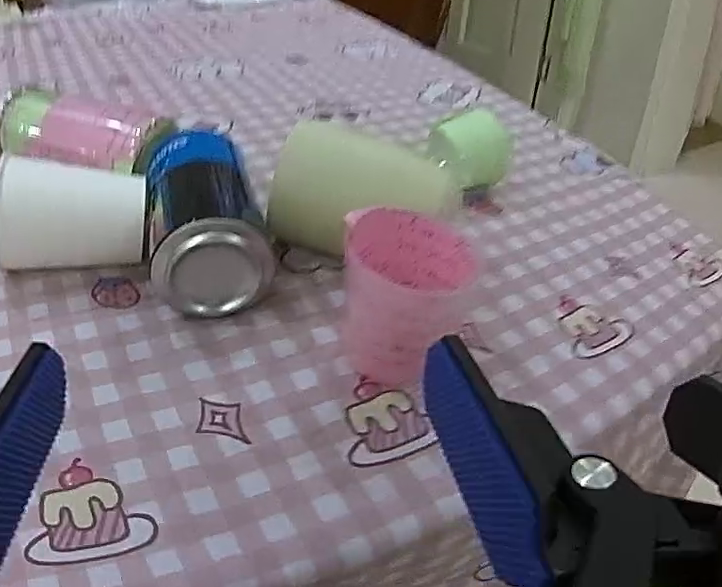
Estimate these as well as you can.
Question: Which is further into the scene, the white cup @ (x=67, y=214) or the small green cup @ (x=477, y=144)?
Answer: Farther: the small green cup

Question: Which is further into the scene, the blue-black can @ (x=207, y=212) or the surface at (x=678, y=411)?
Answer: Farther: the blue-black can @ (x=207, y=212)

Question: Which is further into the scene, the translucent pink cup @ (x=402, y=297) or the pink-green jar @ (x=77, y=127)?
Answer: Farther: the pink-green jar

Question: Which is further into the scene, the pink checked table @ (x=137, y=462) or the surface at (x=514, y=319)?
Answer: Farther: the surface at (x=514, y=319)

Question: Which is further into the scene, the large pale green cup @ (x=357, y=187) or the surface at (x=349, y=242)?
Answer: Farther: the large pale green cup @ (x=357, y=187)

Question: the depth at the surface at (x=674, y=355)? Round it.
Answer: It's about 35 cm away.

